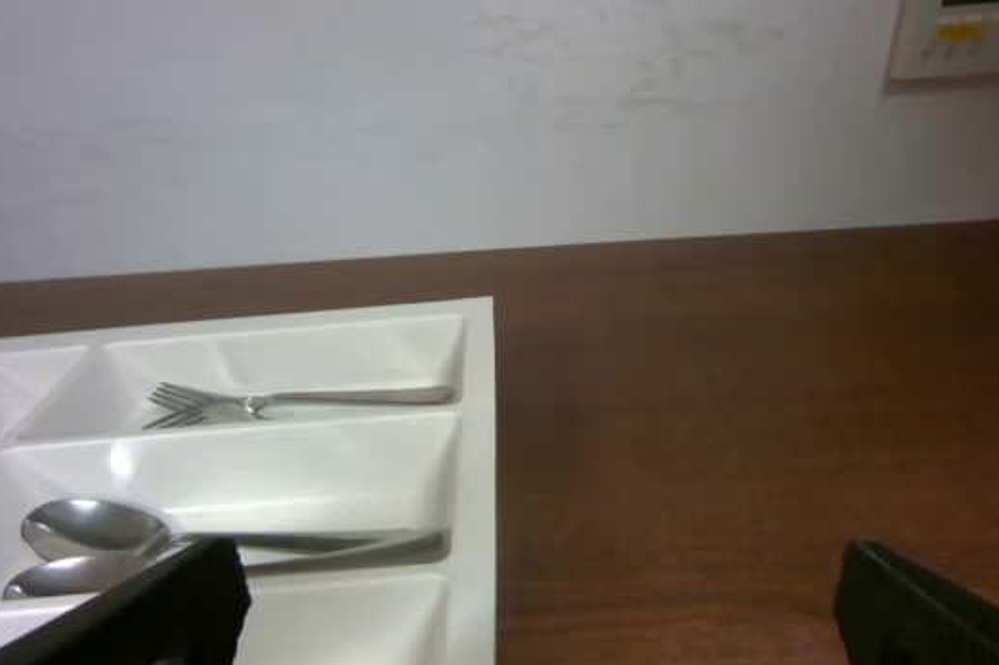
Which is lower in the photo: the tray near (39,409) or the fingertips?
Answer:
the fingertips
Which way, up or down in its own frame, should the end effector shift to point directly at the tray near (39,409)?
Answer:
down
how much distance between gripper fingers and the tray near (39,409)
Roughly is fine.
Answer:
15 inches
